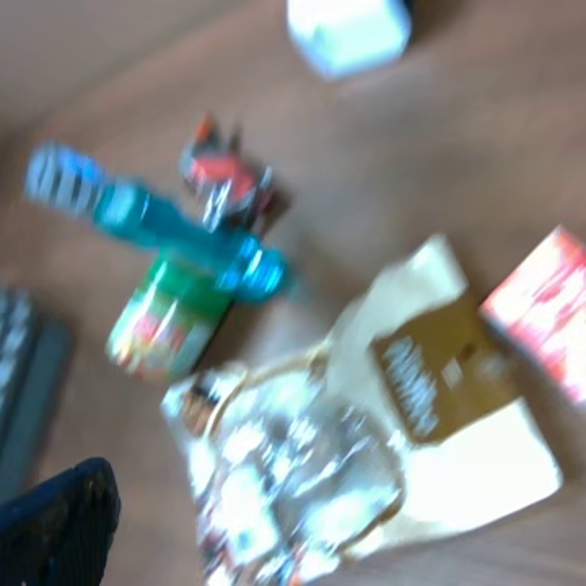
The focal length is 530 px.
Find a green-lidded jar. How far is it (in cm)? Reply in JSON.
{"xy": [176, 308], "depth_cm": 38.0}
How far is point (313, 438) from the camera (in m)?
0.31
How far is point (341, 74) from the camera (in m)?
0.45
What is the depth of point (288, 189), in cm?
44.1
